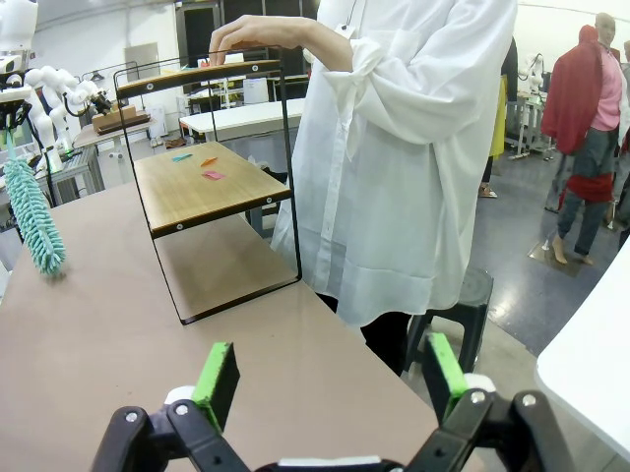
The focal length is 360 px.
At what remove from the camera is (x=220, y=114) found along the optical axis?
2.186 meters

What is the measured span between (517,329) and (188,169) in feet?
5.098

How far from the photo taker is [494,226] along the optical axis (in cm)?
230.8

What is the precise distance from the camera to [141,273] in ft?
2.035

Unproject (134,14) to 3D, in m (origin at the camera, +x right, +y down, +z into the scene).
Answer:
(-3.057, -3.928, 4.546)

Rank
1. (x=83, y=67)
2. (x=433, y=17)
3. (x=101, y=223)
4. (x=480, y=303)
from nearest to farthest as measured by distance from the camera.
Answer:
(x=433, y=17)
(x=101, y=223)
(x=480, y=303)
(x=83, y=67)

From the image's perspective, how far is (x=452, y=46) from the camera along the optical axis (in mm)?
381

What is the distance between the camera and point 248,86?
5185mm

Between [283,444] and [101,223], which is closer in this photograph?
[283,444]

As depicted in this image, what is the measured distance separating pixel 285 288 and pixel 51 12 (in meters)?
6.465

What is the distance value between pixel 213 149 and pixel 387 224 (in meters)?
0.415

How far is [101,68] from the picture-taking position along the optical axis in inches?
183.83

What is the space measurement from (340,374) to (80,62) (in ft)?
21.098

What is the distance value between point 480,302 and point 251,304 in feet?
2.954

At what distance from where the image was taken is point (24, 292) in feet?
1.873

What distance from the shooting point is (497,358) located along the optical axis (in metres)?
1.325

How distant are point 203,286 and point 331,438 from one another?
34.7cm

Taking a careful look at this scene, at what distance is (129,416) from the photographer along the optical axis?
3.40 inches

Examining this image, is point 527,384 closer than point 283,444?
No

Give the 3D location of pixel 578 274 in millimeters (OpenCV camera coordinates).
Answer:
(1598, 179, 1721)

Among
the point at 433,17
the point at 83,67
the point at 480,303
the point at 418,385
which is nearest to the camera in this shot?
the point at 433,17

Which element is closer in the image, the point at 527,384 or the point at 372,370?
the point at 372,370

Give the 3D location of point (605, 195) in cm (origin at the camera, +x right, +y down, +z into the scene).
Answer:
(168.9, -29.1, 154.1)
